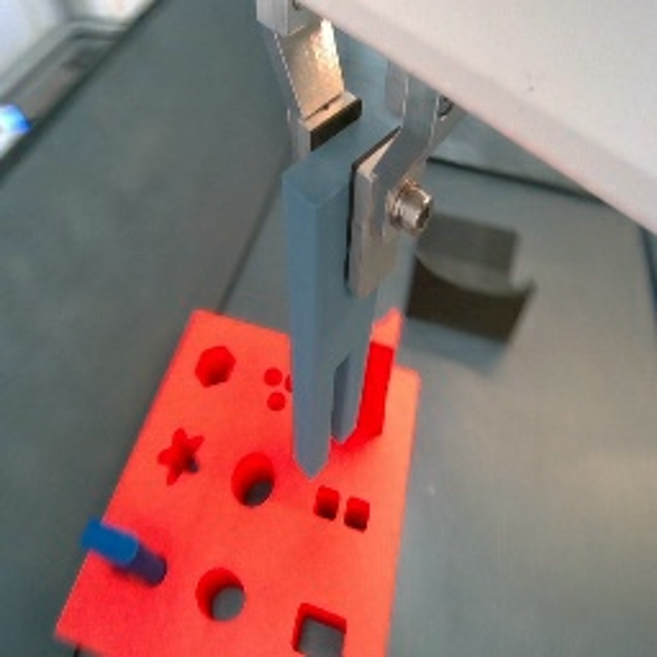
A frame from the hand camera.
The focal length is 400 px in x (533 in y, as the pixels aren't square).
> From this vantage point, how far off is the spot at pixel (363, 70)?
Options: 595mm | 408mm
595mm
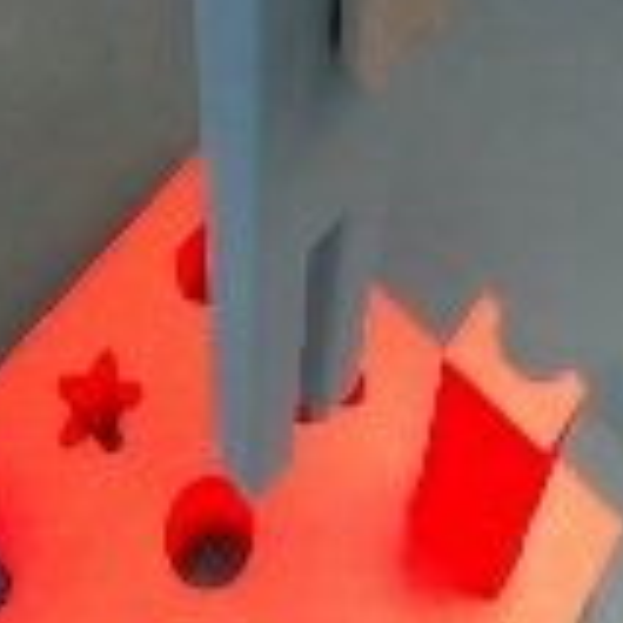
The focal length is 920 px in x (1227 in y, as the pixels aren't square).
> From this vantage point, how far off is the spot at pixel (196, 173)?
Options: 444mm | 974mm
444mm
